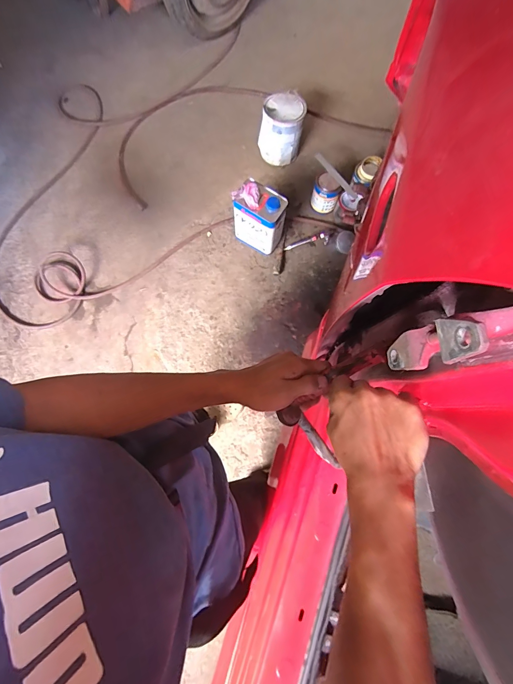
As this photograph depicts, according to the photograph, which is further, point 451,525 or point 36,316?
point 36,316

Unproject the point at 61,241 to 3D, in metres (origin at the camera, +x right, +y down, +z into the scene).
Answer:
(-0.833, -0.430, 1.412)

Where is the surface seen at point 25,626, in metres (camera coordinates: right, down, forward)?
(-0.130, 0.160, 0.186)

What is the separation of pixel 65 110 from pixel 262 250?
1.17 m

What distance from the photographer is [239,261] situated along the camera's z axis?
1.40 m

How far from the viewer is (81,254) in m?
1.38

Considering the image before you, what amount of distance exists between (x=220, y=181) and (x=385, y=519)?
5.085ft

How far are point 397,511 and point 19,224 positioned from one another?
1.79 meters

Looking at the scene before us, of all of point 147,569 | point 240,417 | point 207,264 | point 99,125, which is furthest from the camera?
point 99,125

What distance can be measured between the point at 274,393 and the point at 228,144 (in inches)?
63.91

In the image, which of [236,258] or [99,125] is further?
[99,125]

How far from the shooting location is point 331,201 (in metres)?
1.38

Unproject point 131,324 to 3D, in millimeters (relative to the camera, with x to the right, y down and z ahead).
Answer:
(-510, -70, 1348)

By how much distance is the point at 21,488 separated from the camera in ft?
0.73

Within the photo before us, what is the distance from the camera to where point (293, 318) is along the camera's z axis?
137.3 cm

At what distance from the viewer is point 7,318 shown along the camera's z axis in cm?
134.6

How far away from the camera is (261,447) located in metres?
1.27

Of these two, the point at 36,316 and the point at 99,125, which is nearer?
the point at 36,316

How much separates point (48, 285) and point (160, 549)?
1.41 meters

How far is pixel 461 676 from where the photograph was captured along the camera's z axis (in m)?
0.67

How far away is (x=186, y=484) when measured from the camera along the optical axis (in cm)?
39.8

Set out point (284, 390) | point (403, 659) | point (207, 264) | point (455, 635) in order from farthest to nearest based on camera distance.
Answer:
1. point (207, 264)
2. point (455, 635)
3. point (284, 390)
4. point (403, 659)

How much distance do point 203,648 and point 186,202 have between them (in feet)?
5.64
